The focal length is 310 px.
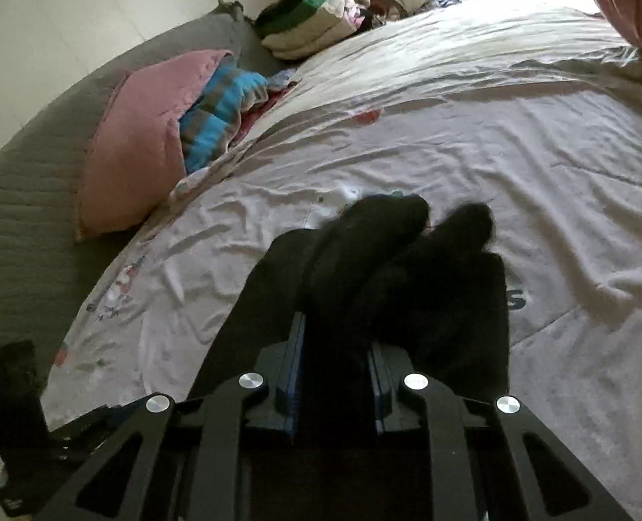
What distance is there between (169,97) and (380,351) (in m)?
0.872

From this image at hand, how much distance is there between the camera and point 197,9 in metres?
1.289

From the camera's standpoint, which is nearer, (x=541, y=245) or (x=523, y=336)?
(x=523, y=336)

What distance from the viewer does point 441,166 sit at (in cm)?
29.1

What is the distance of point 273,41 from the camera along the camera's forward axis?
1387 millimetres

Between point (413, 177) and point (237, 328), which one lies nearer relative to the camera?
point (237, 328)

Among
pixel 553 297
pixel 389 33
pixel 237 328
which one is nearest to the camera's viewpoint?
pixel 553 297

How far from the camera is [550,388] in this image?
0.414ft

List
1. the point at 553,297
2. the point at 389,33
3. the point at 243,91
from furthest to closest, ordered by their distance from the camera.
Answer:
1. the point at 389,33
2. the point at 243,91
3. the point at 553,297

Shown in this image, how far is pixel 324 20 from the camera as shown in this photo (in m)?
1.227

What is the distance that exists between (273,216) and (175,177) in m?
0.392

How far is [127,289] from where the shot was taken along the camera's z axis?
0.553 meters

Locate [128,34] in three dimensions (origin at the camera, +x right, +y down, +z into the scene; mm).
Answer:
(-990, -1114, 984)

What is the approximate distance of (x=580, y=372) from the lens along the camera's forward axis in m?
0.119

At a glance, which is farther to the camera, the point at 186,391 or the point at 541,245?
the point at 186,391

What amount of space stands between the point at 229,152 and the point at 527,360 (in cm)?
63.9

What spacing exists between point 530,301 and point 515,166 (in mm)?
141

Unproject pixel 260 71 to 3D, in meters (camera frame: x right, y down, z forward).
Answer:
(-0.327, -0.985, 1.364)

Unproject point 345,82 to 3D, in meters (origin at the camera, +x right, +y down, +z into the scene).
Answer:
(0.061, -0.464, 0.702)

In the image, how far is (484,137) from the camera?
28.0 centimetres

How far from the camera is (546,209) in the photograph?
0.626 ft

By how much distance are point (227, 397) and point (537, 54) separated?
1.935ft

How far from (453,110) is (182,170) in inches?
23.06
